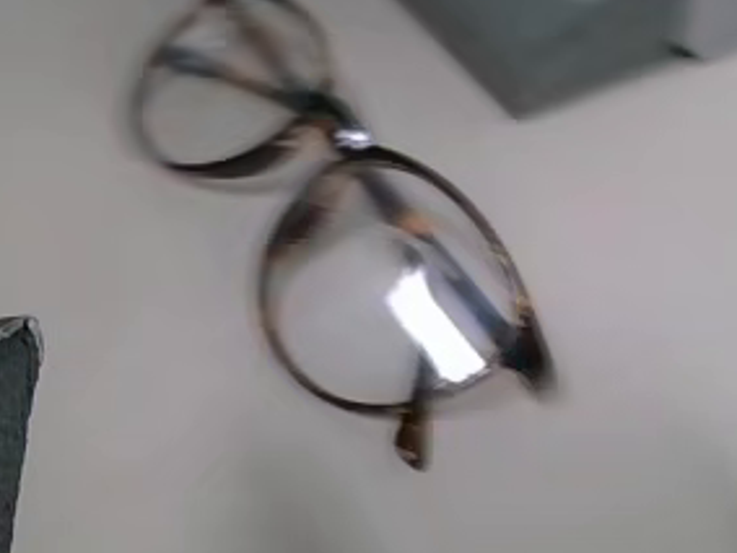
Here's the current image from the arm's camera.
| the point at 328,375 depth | 0.205 m. |
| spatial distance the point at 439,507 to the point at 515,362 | 0.040 m. |
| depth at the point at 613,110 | 0.275 m. |
